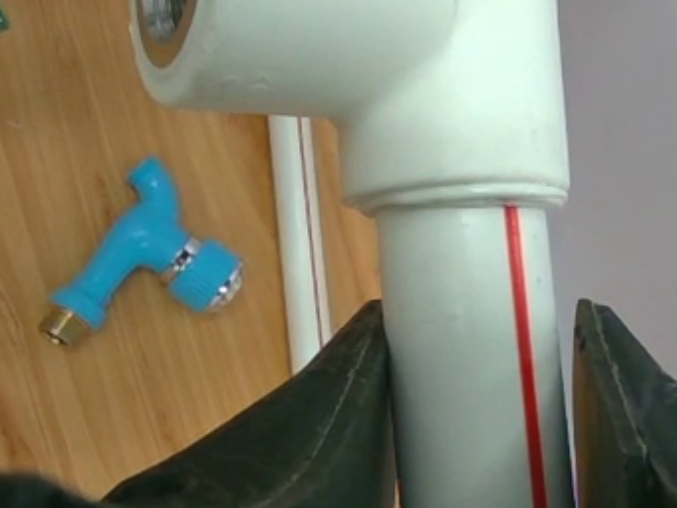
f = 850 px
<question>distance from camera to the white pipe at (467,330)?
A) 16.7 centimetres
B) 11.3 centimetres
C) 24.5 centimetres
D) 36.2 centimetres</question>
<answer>B</answer>
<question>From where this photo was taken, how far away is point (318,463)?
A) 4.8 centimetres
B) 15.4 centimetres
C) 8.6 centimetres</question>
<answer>C</answer>
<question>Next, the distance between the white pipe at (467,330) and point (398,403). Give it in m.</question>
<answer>0.016 metres</answer>
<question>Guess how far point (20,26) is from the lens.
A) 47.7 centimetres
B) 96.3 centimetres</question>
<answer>A</answer>
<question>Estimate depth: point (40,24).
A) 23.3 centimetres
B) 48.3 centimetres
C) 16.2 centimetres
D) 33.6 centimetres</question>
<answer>B</answer>
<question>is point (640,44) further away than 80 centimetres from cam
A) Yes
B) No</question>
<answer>B</answer>
